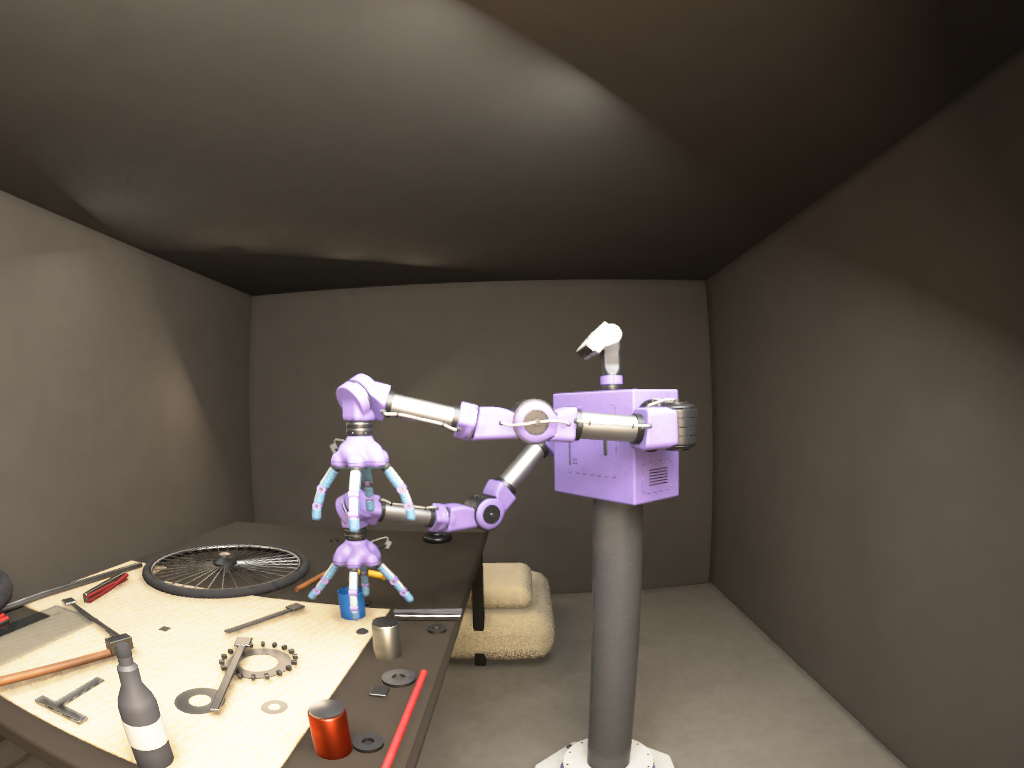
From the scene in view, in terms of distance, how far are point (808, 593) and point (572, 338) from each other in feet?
7.49

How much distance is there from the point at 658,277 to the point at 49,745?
3.89 metres

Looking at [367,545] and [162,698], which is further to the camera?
[367,545]

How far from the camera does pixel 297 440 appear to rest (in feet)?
12.03

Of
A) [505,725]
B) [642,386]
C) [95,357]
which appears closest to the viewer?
[505,725]

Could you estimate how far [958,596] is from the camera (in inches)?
44.06

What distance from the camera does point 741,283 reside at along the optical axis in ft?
9.87

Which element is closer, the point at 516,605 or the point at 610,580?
the point at 610,580

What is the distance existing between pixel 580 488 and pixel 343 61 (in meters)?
1.36

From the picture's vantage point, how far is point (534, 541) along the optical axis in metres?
3.59

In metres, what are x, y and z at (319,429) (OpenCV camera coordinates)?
(-1.429, 0.338, 3.665)

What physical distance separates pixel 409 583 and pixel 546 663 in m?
1.19

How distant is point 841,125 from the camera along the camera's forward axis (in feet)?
4.42

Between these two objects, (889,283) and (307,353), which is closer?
(889,283)

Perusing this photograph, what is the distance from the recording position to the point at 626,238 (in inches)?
107.04

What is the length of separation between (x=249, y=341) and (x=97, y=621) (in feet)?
9.72

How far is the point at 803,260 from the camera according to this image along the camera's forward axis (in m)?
2.21

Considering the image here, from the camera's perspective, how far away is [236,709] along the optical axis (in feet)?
2.70

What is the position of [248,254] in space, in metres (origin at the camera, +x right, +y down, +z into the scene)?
(-1.534, -0.754, 2.693)

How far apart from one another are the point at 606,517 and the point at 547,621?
4.553 feet

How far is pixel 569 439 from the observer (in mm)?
1169

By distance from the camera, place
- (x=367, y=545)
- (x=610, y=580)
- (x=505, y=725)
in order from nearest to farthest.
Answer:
(x=367, y=545) → (x=610, y=580) → (x=505, y=725)

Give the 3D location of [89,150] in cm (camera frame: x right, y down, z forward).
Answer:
(-148.4, -82.0, 126.5)
